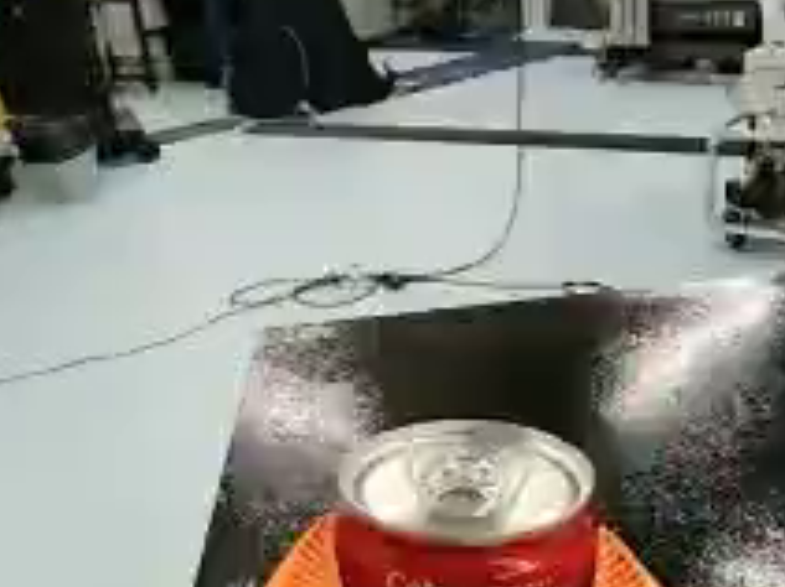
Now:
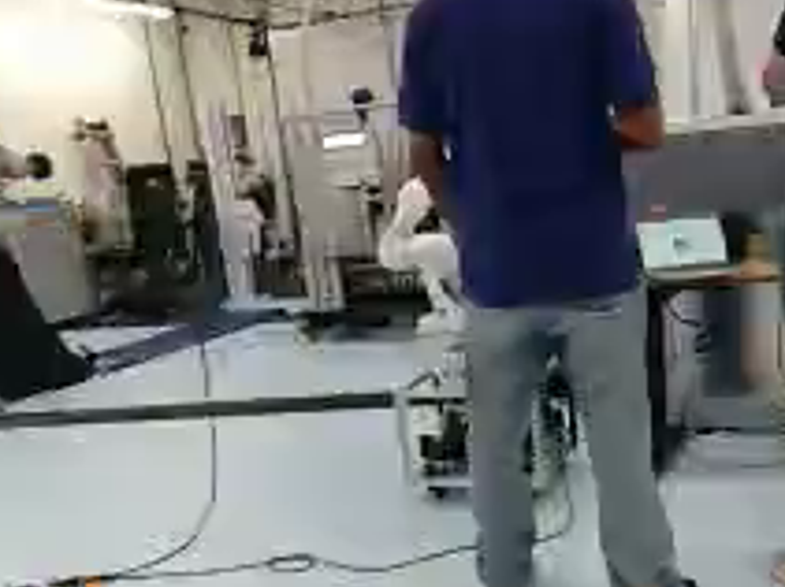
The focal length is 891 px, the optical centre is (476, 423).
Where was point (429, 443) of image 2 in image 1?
[735, 190]
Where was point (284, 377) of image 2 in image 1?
[583, 111]
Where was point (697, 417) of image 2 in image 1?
out of view
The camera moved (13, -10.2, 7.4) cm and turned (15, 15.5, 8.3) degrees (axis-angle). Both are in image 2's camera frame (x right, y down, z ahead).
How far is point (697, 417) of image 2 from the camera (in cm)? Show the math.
Same point in image 1: out of view, so can't triangulate
Estimated depth: about 328.7 cm
